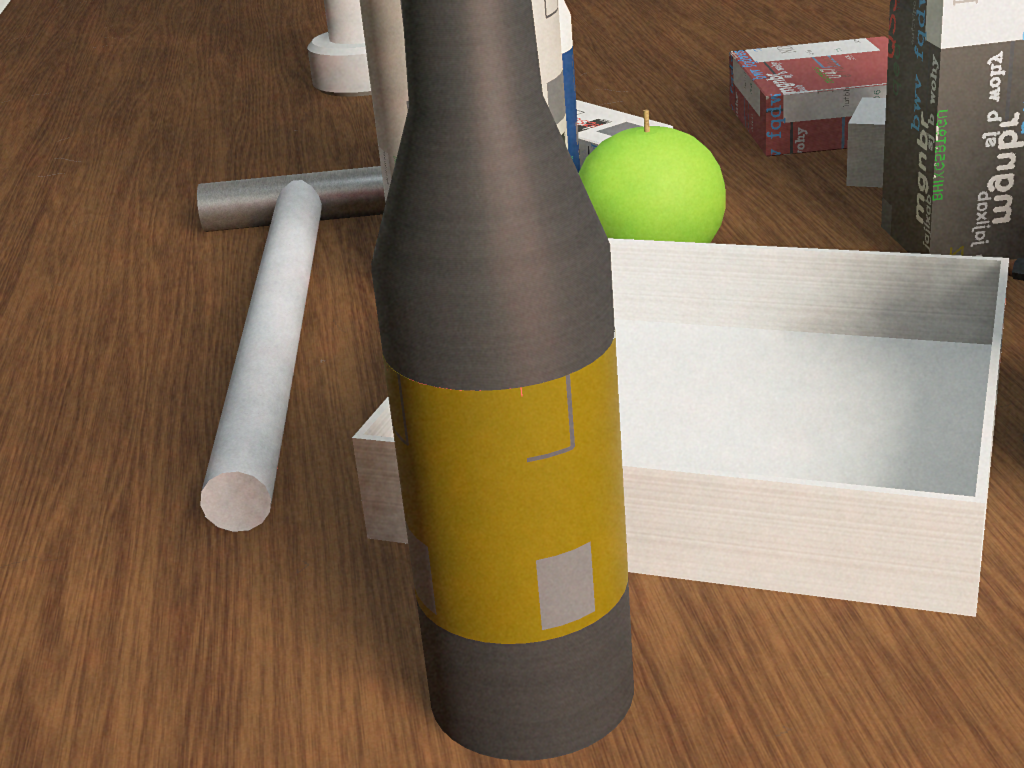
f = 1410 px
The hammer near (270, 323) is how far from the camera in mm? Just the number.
607
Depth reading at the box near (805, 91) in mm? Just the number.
812
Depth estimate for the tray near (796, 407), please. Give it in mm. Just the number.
549
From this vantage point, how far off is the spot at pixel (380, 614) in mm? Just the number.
455
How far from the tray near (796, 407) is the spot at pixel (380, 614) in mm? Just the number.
191
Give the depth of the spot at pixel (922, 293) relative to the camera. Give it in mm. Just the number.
583
